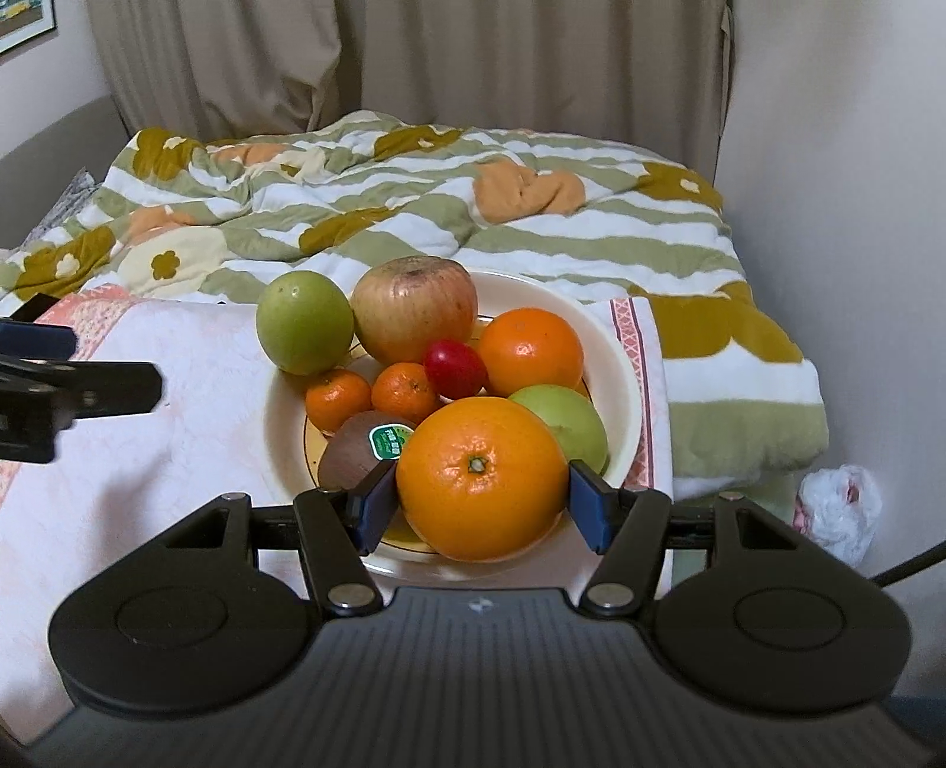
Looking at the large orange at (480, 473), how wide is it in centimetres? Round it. 5
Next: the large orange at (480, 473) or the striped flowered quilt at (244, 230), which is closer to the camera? large orange
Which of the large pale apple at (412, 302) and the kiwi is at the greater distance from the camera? large pale apple
